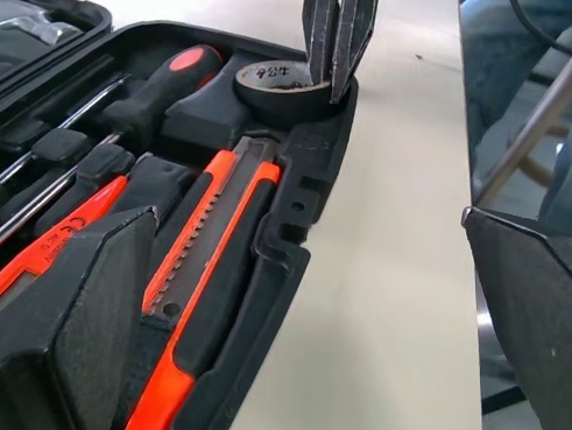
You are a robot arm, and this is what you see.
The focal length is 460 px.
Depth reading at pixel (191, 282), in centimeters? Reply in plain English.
Close to 14.7 cm.
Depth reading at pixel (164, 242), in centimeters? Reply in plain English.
Close to 15.8 cm.
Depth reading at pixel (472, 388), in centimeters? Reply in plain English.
Close to 14.5 cm.
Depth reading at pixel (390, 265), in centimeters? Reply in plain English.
Close to 17.6 cm.
